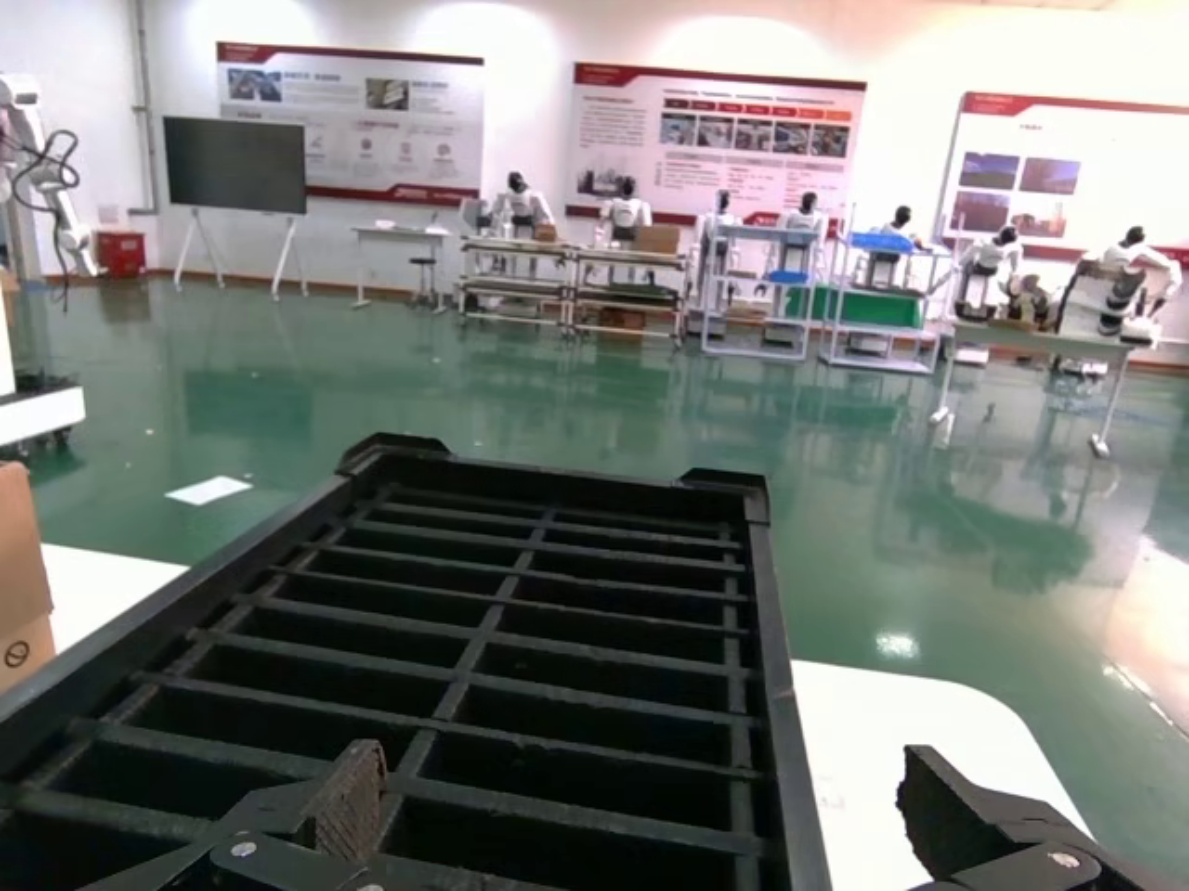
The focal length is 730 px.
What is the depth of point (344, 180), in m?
6.529
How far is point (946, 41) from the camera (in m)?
5.811
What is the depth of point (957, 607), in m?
2.416
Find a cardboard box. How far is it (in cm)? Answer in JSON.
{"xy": [21, 578], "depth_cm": 49.6}
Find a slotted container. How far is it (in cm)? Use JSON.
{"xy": [521, 613], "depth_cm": 43.0}
